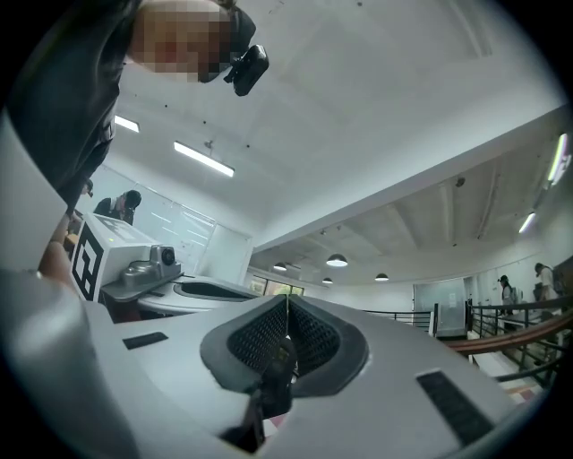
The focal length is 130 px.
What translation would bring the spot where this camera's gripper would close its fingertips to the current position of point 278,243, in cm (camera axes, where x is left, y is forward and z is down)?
(16.2, 250.7, 24.6)

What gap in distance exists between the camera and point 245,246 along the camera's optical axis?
3274 millimetres

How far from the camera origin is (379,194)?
1.070 m

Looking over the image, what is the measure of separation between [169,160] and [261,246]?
130.08 inches

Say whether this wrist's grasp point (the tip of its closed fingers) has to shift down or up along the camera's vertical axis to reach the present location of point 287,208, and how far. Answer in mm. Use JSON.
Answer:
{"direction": "up", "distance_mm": 441}

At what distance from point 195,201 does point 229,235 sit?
117.8 cm

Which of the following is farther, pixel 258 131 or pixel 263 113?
pixel 258 131

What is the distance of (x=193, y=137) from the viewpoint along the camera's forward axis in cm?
233.7

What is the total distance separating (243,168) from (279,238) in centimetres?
191.0

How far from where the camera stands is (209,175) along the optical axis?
293.7cm

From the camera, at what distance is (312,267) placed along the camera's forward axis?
575.1cm

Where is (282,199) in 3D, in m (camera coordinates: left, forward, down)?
(0.118, 3.109, -0.668)

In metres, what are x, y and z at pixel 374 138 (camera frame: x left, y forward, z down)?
(-1.072, 1.315, -1.103)

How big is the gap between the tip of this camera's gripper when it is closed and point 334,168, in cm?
205.7

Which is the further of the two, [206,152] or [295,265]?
[295,265]

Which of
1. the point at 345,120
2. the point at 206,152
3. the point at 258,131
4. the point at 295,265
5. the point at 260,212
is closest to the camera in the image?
the point at 345,120

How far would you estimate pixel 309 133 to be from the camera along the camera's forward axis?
2.135 m

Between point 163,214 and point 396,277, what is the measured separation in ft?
22.776

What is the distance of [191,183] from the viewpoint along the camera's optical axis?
2.849 metres

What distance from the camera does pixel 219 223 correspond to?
3034 millimetres

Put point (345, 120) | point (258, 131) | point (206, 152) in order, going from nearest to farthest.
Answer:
point (345, 120) < point (258, 131) < point (206, 152)

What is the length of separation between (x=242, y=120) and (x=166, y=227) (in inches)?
104.32

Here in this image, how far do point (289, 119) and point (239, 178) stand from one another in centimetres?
187.9

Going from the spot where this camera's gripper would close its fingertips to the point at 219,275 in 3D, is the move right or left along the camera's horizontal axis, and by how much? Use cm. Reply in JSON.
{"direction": "left", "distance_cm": 151.9}

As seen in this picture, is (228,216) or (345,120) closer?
(345,120)

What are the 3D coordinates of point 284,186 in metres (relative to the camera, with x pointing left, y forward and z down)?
(0.081, 3.257, -1.018)

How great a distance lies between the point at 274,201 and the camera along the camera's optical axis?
11.806ft
